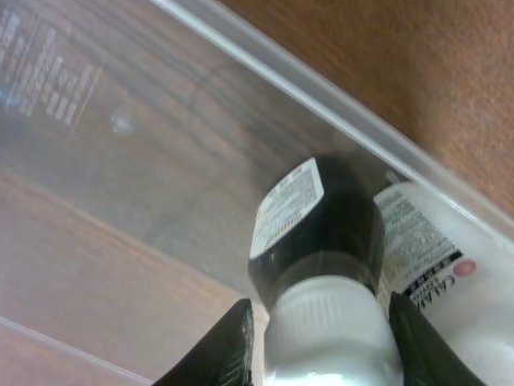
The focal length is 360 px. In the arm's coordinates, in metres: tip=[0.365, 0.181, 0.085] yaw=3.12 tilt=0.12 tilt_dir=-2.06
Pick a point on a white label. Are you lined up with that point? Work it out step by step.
White label: pixel (292, 199)
Where the gripper would land: (298, 198)
Error right in the image ≈ -0.003 m
Error up in the image ≈ 0.017 m
Image right, in the arm's axes = (cos(yaw), sin(yaw)) = (cos(3.12), sin(3.12)) = (-1.000, 0.022)
Image up, in the arm's axes = (-sin(yaw), cos(yaw)) = (-0.022, -1.000)
Move = error right · image right + error up · image up = -0.003 · (-1.000, 0.022) + 0.017 · (-0.022, -1.000) = (0.003, -0.017) m
Target = tip + move = (0.365, 0.181) + (0.003, -0.017) = (0.368, 0.164) m
Distance to move = √(0.003² + (-0.017)²) = 0.017 m
Lined up (within 0.02 m)? 0.017 < 0.02, so yes
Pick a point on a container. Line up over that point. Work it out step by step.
Container: pixel (143, 113)
Where the gripper would land: (298, 198)
Error right in the image ≈ -0.073 m
Error up in the image ≈ 0.044 m
Image right, in the arm's axes = (cos(yaw), sin(yaw)) = (cos(3.12), sin(3.12)) = (-1.000, 0.022)
Image up, in the arm's axes = (-sin(yaw), cos(yaw)) = (-0.022, -1.000)
Move = error right · image right + error up · image up = -0.073 · (-1.000, 0.022) + 0.044 · (-0.022, -1.000) = (0.072, -0.046) m
Target = tip + move = (0.365, 0.181) + (0.072, -0.046) = (0.437, 0.135) m
Distance to move = √(0.072² + (-0.046)²) = 0.085 m
Already lined up (within 0.02 m)? 0.085 ≥ 0.02, so no
